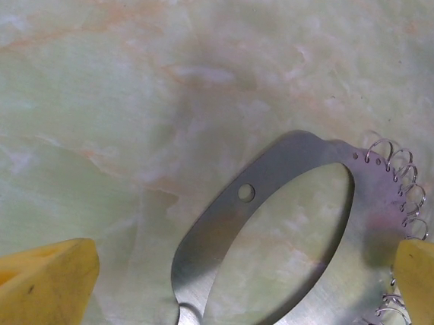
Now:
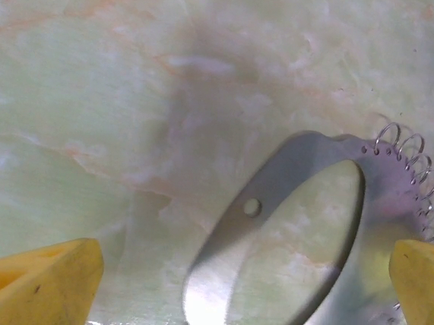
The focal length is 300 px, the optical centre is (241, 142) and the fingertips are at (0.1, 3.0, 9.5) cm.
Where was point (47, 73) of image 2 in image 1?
[66, 81]
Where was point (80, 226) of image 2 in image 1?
[95, 222]
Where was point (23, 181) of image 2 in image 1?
[43, 179]
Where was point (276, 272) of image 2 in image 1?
[277, 269]
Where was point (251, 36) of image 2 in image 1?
[250, 49]
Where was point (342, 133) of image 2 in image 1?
[334, 138]
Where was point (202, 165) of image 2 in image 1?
[206, 166]
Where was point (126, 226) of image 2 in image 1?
[137, 222]
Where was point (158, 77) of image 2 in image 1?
[165, 85]
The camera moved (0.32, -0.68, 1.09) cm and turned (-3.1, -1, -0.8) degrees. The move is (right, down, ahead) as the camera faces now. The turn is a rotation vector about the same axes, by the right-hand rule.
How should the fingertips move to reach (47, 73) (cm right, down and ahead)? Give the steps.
In image 1: (66, 81)
Lens distortion: small
Without the rotation = (66, 81) rotated by (3.1, 1, 0.8) degrees = (72, 62)
Shift in x = 72 − 47 = 25 px
Pixels from centre = 72 − 241 = -169 px
Depth = (focal length × move right − pixels from centre × move ahead) ÷ shift = (300 × 0.32 − (-169) × 1.09) ÷ 25 = (96 − (-184.21)) ÷ 25 = 280.21 ÷ 25 = 11.2 cm
Right of the camera ≈ -7.4 cm
Down from the camera ≈ -2.6 cm
From the fingertips = (right, down, depth) − fingertips = (-7.4, -2.6, 11.2) − (0.1, 3.0, 9.5) = (-7.5, -5.6, 1.7) cm
Between the fingers? no
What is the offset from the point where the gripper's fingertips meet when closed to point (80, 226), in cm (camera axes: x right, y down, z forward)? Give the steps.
In image 1: (95, 222)
Lens distortion: small
Without the rotation = (95, 222) rotated by (3.1, 1, 0.8) degrees = (102, 202)
Shift in y = 202 − 226 = -24 px
Pixels from centre = 202 − 142 = 60 px
Depth = (focal length × move down − pixels from centre × move ahead) ÷ shift = (300 × (-0.68) − 60 × 1.09) ÷ (-24) = (-204 − 65.4) ÷ (-24) = -269.4 ÷ (-24) = 11.2 cm
Right of the camera = (x − centre x) × depth ÷ focal length = (80 − 241) × 11.2 ÷ 300 = -6.0 cm
Down from the camera = (y − centre y) × depth ÷ focal length = (226 − 142) × 11.2 ÷ 300 = 3.1 cm
From the fingertips = (right, down, depth) − fingertips = (-6.0, 3.1, 11.2) − (0.1, 3.0, 9.5) = (-6.1, 0.1, 1.7) cm
Between the fingers? no
